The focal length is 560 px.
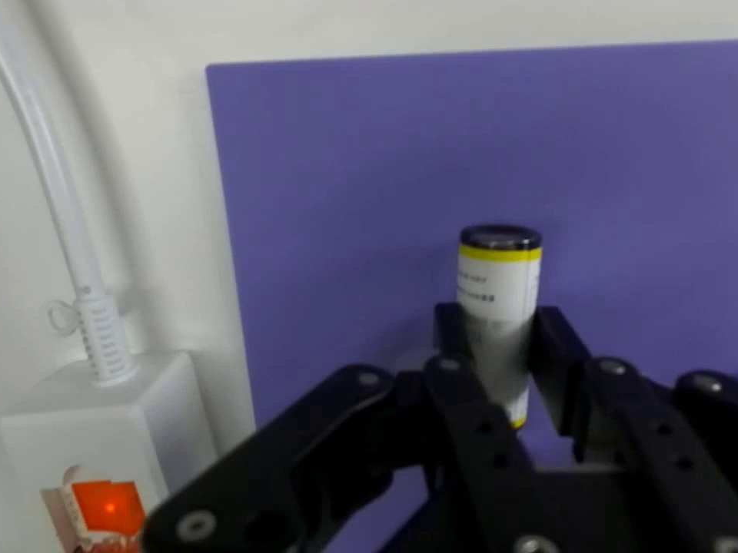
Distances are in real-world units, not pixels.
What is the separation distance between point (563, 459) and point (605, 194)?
0.102 meters

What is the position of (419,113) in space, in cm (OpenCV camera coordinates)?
(1.6, -5.0, 17.4)

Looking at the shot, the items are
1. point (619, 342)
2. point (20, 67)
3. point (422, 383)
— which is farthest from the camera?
point (619, 342)

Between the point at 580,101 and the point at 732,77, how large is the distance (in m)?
0.044

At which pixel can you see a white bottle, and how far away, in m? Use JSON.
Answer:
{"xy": [495, 289], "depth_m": 0.159}

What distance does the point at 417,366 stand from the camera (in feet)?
0.648

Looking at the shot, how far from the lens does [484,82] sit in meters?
0.169

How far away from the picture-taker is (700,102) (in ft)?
0.542

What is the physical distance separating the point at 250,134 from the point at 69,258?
2.63 inches

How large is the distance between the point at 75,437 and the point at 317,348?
80mm

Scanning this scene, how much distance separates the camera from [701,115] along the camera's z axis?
0.545 ft

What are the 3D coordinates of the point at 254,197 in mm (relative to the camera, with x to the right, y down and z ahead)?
(-38, -26, 188)

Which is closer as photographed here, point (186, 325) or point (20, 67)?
point (20, 67)

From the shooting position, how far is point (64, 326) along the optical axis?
0.192 meters

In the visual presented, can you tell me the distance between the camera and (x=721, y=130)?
16.7 cm

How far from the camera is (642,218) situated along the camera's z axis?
17.8cm

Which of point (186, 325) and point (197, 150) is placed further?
point (186, 325)

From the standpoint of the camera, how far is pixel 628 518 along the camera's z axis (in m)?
0.084
